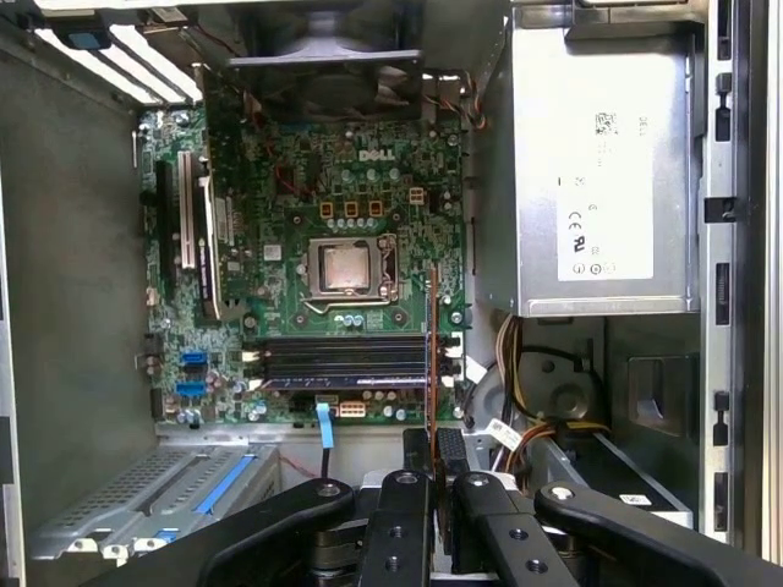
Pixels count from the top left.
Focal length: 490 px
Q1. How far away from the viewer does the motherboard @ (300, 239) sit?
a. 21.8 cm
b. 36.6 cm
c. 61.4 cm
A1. b.

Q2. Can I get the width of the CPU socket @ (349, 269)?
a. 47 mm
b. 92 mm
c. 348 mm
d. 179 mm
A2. a.

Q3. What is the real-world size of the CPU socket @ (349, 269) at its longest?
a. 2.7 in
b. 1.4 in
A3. a.

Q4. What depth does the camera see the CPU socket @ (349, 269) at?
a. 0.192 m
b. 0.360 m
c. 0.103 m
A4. b.

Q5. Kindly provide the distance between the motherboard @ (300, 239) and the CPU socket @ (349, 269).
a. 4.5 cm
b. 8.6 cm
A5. a.

